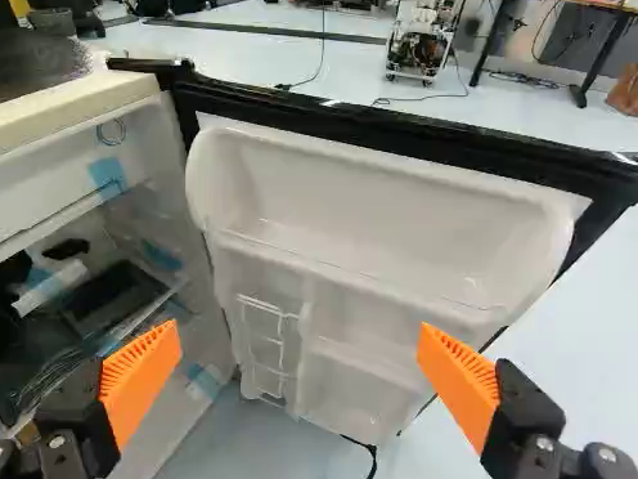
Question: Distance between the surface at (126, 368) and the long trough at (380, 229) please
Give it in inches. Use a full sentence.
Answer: As the crow flies, the surface at (126, 368) to the long trough at (380, 229) is 11.6 inches.

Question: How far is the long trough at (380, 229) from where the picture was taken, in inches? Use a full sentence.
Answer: The z-distance from the camera to the long trough at (380, 229) is 14.5 inches.

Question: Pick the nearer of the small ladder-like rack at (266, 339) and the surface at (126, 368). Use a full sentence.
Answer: Measured from the camera, the closer of the small ladder-like rack at (266, 339) and the surface at (126, 368) is the surface at (126, 368).

